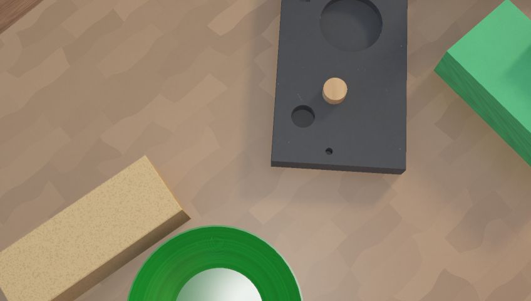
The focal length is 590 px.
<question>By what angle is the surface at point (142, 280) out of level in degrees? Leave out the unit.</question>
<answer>57</answer>
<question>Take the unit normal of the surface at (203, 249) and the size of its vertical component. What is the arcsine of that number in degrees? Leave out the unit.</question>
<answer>44</answer>
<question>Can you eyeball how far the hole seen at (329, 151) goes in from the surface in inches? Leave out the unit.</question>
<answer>0.4</answer>
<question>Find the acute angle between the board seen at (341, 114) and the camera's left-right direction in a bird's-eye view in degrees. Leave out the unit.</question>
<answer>86</answer>
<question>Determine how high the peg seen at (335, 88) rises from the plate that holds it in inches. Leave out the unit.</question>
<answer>0.4</answer>
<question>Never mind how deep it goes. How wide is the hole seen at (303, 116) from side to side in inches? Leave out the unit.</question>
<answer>0.7</answer>
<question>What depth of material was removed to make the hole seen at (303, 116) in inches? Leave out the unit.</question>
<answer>0.5</answer>
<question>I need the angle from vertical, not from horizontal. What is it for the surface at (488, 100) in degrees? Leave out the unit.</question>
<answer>0</answer>
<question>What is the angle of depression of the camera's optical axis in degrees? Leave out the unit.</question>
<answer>76</answer>
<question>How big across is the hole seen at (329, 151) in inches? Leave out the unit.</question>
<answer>0.2</answer>
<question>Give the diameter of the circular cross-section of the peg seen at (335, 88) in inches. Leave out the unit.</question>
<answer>0.7</answer>
